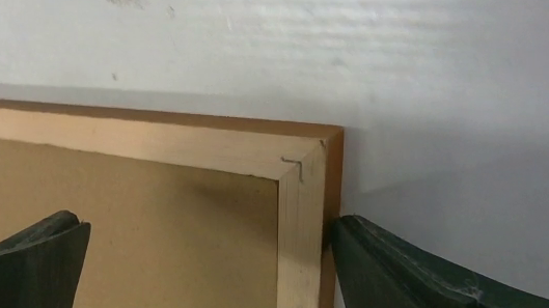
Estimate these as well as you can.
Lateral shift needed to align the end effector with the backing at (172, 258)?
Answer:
Left 15 millimetres.
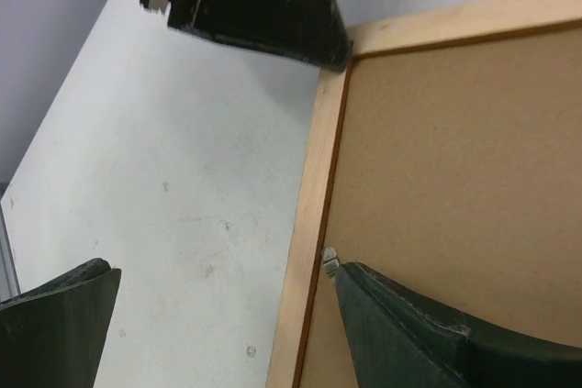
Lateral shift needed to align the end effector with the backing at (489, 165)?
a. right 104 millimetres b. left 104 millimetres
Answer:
a.
